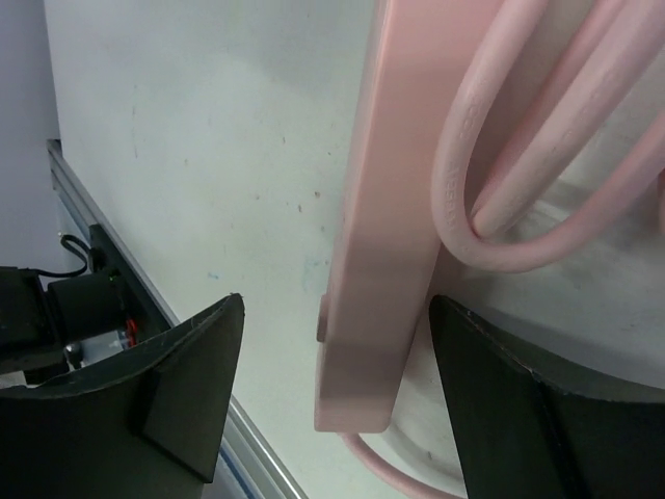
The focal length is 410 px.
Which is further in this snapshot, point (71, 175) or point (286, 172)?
point (71, 175)

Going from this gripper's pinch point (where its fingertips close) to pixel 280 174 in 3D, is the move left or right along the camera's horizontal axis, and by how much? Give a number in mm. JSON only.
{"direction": "left", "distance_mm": 29}

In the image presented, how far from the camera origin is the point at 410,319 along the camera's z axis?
0.13 meters

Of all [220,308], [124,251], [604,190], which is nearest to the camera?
[604,190]

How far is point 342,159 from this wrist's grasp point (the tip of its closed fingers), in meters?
0.06

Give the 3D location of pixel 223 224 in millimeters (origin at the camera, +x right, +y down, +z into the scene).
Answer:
(-74, -20, 257)

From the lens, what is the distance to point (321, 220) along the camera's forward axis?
18.9 cm

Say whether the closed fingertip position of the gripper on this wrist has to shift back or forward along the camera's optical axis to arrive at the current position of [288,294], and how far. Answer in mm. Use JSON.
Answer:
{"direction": "forward", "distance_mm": 72}

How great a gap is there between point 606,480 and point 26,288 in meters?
0.42

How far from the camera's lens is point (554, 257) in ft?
0.35

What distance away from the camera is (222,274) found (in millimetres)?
272

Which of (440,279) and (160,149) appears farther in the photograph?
(160,149)

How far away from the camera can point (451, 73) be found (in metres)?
0.10

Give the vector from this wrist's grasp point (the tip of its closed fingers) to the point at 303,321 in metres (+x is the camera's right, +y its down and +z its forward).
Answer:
(-0.018, 0.017, 0.066)

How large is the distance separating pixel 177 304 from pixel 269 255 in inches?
6.38

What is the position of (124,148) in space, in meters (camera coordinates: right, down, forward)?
(-0.193, -0.096, 0.361)

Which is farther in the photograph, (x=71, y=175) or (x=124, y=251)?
(x=71, y=175)

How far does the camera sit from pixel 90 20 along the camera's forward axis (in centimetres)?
35.6

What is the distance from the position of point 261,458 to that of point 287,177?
19.8 cm

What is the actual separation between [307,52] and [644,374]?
0.543 feet

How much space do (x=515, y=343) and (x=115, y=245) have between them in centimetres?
44.2

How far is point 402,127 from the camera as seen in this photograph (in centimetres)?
10.5

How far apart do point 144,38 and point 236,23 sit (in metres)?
0.12

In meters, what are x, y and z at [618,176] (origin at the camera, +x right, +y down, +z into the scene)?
(0.065, -0.019, 0.094)

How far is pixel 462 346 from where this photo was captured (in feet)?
0.36

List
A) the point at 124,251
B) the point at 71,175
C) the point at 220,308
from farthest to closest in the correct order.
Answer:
1. the point at 71,175
2. the point at 124,251
3. the point at 220,308

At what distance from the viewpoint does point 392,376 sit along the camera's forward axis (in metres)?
0.14
